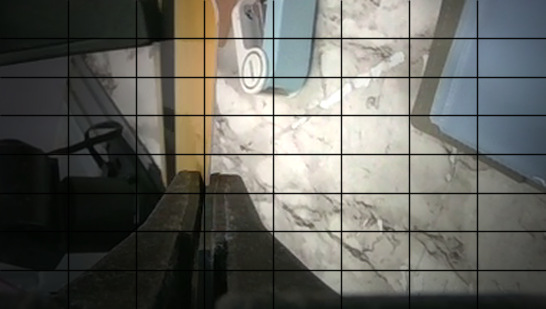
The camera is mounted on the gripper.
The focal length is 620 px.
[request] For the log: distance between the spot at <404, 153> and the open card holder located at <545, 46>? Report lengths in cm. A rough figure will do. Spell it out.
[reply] Nine centimetres
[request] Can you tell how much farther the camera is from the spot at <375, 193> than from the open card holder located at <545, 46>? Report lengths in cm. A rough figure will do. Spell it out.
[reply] Nine centimetres
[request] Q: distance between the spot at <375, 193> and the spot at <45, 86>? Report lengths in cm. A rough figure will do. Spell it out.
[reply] Fifty-six centimetres
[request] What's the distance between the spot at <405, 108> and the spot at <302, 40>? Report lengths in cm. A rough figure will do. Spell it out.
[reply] Eight centimetres
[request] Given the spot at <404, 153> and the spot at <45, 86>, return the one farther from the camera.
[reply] The spot at <45, 86>
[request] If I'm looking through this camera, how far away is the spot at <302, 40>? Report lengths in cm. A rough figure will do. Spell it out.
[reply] Thirty-three centimetres
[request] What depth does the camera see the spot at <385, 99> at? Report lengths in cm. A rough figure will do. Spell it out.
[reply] Twenty-nine centimetres
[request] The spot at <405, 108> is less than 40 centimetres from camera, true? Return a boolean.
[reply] True
